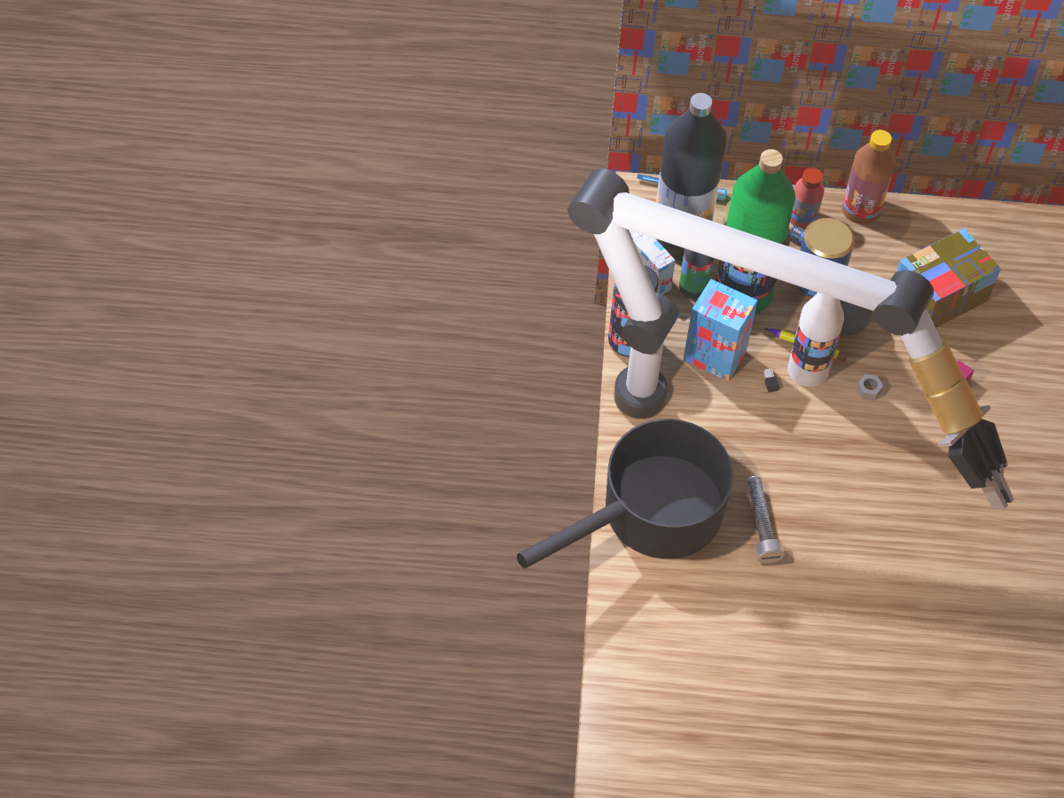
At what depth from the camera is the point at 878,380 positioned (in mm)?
2761

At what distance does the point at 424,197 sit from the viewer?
12.344 feet

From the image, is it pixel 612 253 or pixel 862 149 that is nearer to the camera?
pixel 612 253

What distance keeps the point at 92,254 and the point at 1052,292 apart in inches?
71.39

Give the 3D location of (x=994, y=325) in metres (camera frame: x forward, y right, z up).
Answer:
(2.840, 0.688, 0.109)

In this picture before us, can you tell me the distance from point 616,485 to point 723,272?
0.365 meters

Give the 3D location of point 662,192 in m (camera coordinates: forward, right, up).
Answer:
(2.789, 0.191, 0.301)

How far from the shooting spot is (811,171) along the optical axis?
9.377 feet

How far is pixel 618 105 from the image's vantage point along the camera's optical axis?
315.9 centimetres

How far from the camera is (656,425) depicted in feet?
8.624

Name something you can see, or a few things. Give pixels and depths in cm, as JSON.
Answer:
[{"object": "bottle", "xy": [816, 340], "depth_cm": 267.5}]

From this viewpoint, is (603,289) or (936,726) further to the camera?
(603,289)

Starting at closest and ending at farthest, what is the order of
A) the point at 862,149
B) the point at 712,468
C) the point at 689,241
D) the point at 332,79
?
the point at 689,241, the point at 712,468, the point at 862,149, the point at 332,79

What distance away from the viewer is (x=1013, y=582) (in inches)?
102.76

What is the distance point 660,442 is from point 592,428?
820 millimetres

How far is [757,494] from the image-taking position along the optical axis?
2.641 m

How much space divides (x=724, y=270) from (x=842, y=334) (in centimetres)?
19.9

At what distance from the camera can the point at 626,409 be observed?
8.929ft
